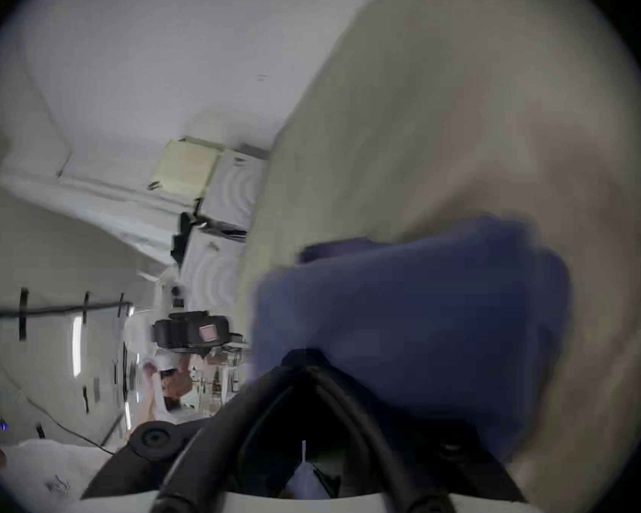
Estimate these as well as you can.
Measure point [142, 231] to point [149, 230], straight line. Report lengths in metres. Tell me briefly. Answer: Measured point to point, point [142, 231] and point [149, 230] are 0.086 metres apart.
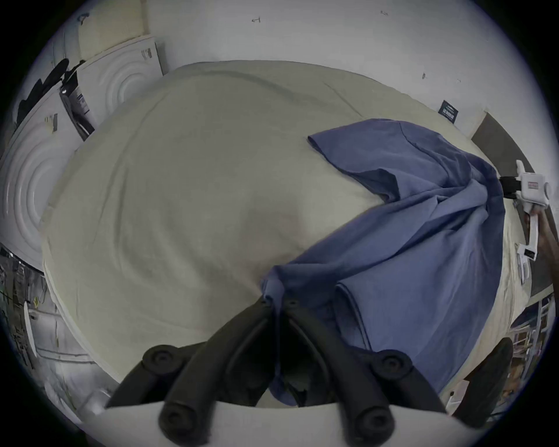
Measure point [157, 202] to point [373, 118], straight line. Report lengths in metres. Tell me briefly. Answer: Measured point to point, point [157, 202] and point [373, 118] are 0.357 metres apart.
